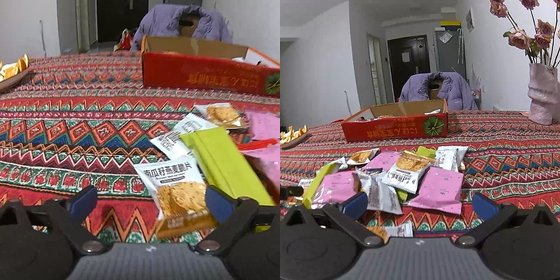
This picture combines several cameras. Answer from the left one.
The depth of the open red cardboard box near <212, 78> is 0.359 m.
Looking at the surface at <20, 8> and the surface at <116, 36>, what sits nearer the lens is the surface at <20, 8>.
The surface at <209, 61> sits 0.336 m from the camera.
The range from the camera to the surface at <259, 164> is 0.160 m.
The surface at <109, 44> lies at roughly 4.078 m from the camera.
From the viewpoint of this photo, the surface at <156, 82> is 0.373 m away.
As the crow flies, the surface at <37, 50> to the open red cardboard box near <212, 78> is 2.840 m.
